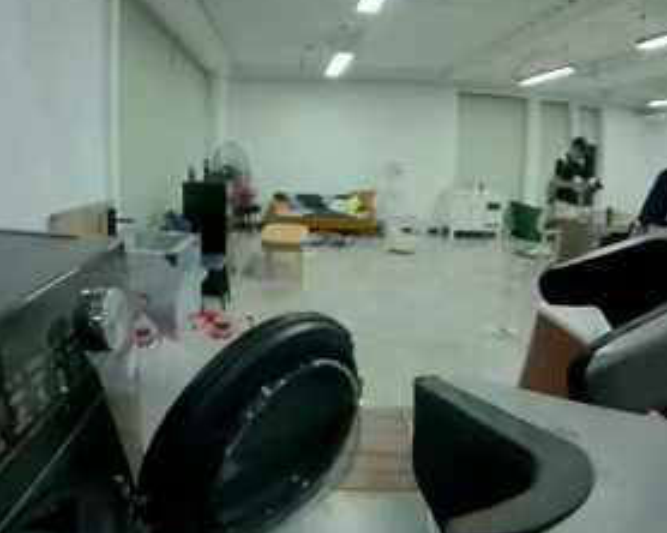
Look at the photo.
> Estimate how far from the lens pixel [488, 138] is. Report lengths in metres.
approx. 6.304 m
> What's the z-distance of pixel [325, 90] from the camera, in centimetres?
approx. 560.6 cm
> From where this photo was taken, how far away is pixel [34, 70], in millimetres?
approx. 957 mm
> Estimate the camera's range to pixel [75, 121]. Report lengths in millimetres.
approx. 1320 mm
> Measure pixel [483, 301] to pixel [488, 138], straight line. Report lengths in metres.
approx. 3.803 m
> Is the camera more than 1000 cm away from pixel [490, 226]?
no
